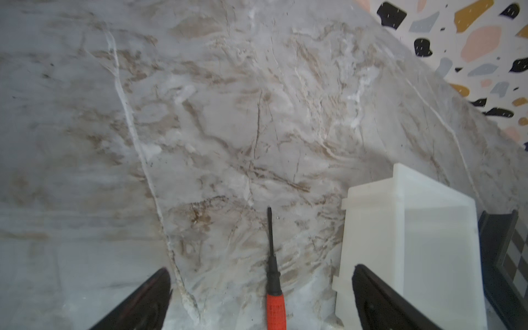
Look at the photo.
Could you estimate how far the screwdriver is from the fingertips of the gripper in cm? A rough figure will do. Say it as you would aloud. -> twelve centimetres
Could you estimate how far the white rectangular plastic bin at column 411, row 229 is from the fingertips of the gripper in cm? A rough figure will do. Say it as you would aloud. -> twenty-seven centimetres
